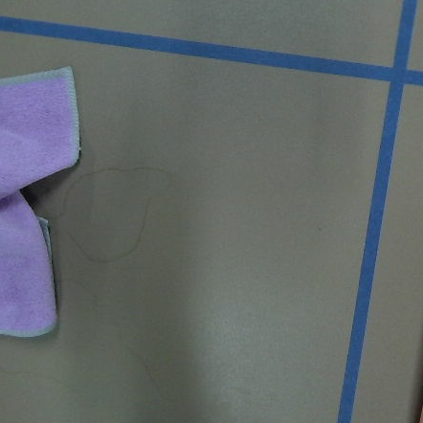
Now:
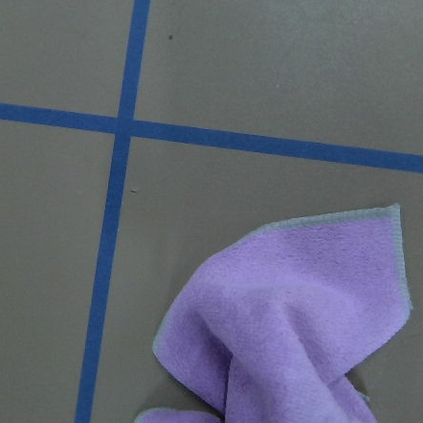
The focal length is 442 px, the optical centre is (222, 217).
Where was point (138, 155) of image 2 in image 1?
out of view
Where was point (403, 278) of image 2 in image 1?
[76, 126]
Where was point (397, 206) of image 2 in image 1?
[69, 68]
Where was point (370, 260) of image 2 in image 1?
[51, 113]
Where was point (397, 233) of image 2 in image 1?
[71, 90]
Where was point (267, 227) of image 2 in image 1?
out of view
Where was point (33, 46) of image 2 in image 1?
out of view
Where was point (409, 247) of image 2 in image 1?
[82, 102]
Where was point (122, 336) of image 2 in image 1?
out of view
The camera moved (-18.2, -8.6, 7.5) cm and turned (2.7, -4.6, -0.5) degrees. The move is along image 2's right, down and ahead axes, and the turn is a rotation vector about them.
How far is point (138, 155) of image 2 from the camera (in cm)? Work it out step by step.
Same point in image 1: out of view, so can't triangulate
Depth ~ 26.8 cm
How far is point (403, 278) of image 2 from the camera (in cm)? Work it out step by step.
Same point in image 1: (76, 126)
Lens distortion: small
Without the rotation = (76, 126) rotated by (-2.7, 4.6, 0.5) degrees = (116, 148)
Parallax in x = 116 - 403 = -287 px
Pixels from centre = 116 - 222 = -106 px
Depth = (focal length * move right - pixels from centre * move ahead) / parallax = (442 * (-18.2) - (-106) * 7.5) / (-287) = (-8044.4 - (-795)) / (-287) = -7249.4 / (-287) = 25.3 cm
